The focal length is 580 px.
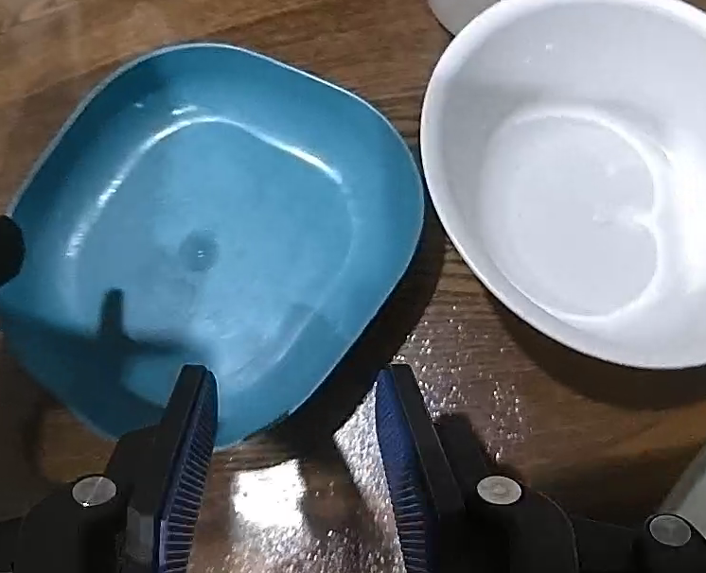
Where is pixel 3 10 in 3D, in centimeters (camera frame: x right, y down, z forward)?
(-19.9, -15.6, 26.3)

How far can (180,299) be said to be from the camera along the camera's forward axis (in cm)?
18.6

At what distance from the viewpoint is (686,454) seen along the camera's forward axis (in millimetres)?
151

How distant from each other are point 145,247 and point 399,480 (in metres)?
0.13

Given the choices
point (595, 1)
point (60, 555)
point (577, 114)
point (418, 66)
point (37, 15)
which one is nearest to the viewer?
point (60, 555)

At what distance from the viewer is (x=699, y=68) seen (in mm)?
149

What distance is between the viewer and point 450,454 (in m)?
0.09

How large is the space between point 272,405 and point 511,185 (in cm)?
9.8

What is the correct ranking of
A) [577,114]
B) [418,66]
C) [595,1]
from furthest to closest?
[418,66], [577,114], [595,1]

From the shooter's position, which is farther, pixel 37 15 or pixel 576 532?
pixel 37 15

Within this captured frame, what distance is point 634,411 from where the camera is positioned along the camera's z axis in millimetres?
157

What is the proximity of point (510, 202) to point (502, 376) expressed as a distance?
0.05 m

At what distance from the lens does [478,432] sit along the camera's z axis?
0.16 meters

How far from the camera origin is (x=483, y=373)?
0.17 meters

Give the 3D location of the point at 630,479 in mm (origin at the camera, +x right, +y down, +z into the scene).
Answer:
(82, 58, 151)

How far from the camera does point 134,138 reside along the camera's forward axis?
7.78 inches

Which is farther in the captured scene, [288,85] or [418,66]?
[418,66]

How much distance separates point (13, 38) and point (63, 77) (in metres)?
0.06

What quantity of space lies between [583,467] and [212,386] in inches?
4.27

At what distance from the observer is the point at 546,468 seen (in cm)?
15.6

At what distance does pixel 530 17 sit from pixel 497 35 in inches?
0.52

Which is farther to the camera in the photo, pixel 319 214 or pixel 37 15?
pixel 37 15

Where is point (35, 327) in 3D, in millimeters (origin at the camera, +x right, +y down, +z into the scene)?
(-107, 16, 177)
